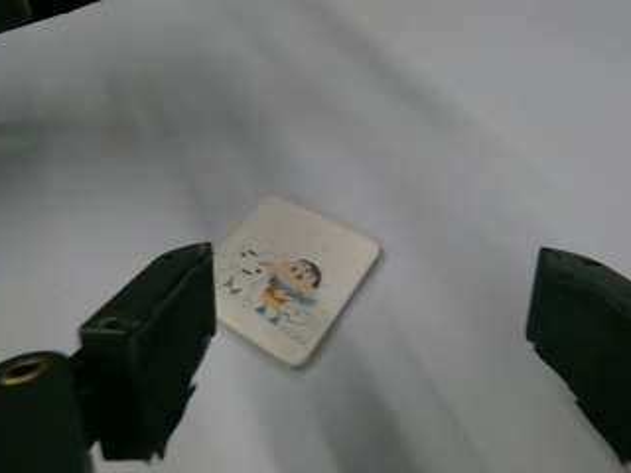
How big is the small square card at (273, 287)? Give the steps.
Physical size ≈ 5.8 cm
Edges: (243, 333), (321, 217)
Size in the image = √((321 − 243)² + (333 − 217)²) = 140 px
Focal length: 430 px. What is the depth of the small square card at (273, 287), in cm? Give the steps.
Distance from the camera = focal length × physical size / size in the image = 430 × 5.8 / 140 = 17.8 cm
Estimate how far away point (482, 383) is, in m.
0.14
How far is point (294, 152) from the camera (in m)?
0.21
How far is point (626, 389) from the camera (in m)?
0.06
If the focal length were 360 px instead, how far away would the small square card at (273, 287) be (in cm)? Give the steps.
Distance from the camera = focal length × physical size / size in the image = 360 × 5.8 / 140 = 14.9 cm
